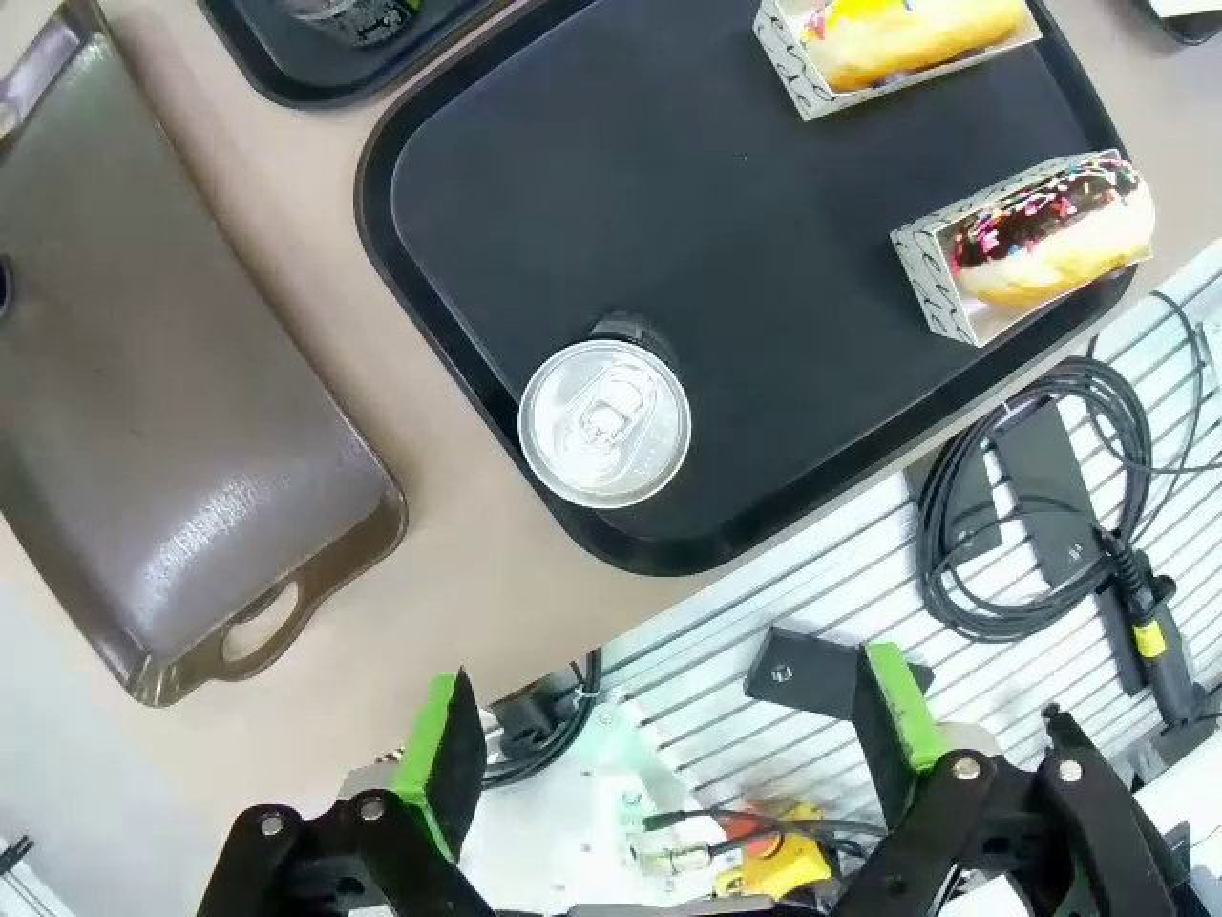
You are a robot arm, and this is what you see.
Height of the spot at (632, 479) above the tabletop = 12 cm
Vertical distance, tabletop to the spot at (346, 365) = 0 cm
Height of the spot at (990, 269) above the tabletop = 7 cm
